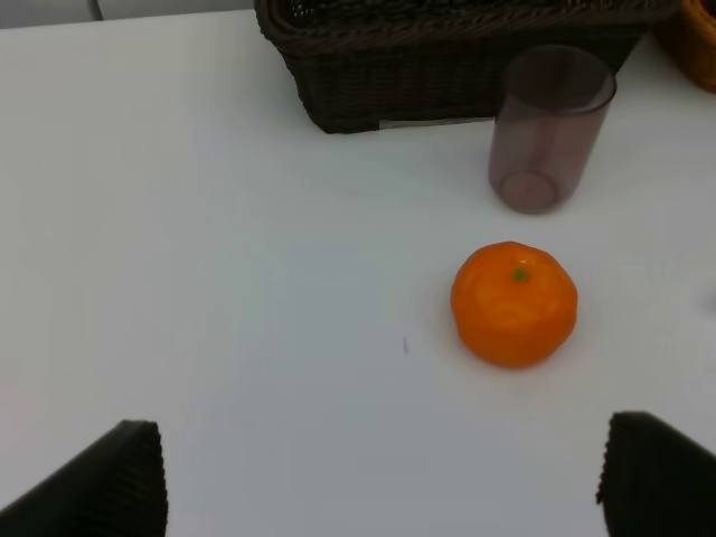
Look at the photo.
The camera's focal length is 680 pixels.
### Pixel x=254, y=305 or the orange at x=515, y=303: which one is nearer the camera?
the orange at x=515, y=303

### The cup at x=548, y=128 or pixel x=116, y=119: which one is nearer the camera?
the cup at x=548, y=128

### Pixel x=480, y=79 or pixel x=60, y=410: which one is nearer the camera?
pixel x=60, y=410

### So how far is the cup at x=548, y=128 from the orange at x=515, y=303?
around 4.6 inches

